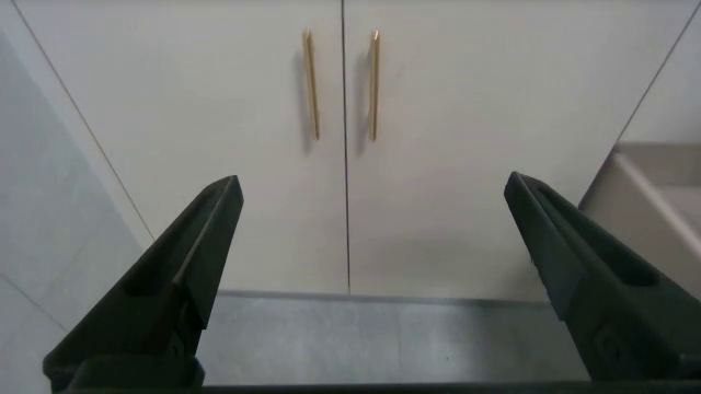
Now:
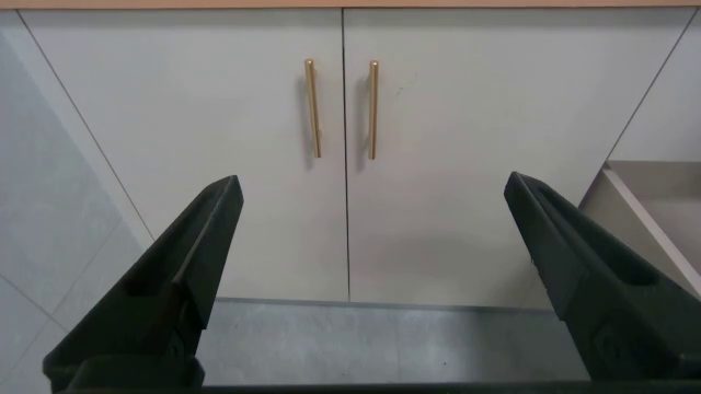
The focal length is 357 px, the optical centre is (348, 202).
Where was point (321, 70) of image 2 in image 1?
[319, 42]
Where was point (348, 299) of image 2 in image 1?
[348, 291]
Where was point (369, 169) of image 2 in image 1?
[369, 154]
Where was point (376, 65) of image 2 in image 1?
[377, 39]
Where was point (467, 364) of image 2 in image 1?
[469, 360]
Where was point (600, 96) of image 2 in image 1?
[612, 74]
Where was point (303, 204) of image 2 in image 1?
[302, 190]
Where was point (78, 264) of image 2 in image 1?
[67, 252]
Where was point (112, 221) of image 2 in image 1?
[104, 209]
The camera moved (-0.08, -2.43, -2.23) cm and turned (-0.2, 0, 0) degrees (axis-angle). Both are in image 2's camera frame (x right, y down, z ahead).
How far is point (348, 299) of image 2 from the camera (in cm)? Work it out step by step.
Same point in image 1: (348, 291)
Lens distortion: small
Without the rotation = (348, 291) rotated by (0.2, 0, 0) degrees = (348, 290)
Parallax in y = 290 - 299 = -9 px, too small to triangulate
Depth ~ 84.4 cm
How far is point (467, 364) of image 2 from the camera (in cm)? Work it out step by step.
Same point in image 1: (469, 360)
Lens distortion: small
Without the rotation = (469, 360) rotated by (0.2, 0, 0) degrees = (469, 359)
Parallax in y = 359 - 364 = -5 px, too small to triangulate
Depth ~ 84.3 cm
